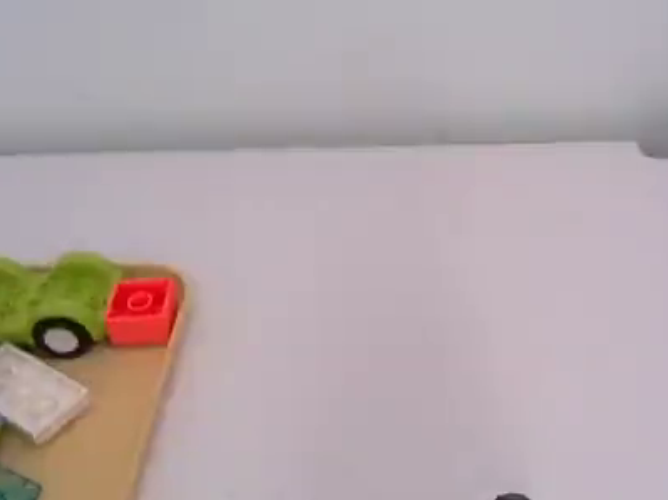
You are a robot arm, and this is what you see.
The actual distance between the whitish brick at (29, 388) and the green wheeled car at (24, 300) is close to 2.3 in.
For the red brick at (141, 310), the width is 1.4 in.
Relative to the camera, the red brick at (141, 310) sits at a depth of 13.9 in.
